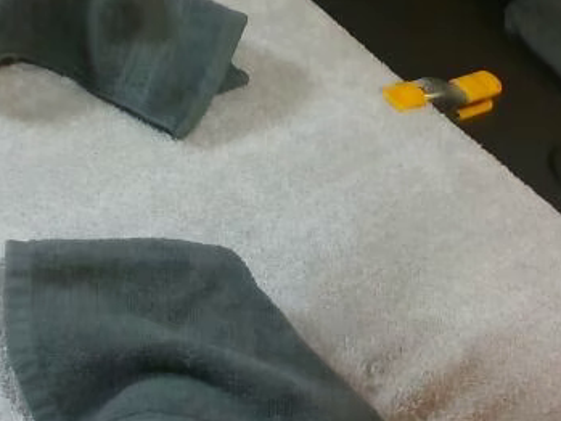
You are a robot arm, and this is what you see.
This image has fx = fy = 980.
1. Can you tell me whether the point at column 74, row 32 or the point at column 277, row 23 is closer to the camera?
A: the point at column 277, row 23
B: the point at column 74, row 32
B
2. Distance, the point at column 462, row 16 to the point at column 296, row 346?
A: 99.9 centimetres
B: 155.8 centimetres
A
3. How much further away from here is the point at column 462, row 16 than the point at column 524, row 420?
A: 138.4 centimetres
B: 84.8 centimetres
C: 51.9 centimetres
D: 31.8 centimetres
B
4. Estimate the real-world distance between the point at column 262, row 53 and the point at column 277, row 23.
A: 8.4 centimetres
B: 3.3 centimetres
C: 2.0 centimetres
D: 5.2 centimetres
D
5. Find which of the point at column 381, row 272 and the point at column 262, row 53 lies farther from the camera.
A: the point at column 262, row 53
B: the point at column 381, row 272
A
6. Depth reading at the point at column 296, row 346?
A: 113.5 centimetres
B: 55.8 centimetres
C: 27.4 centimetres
B
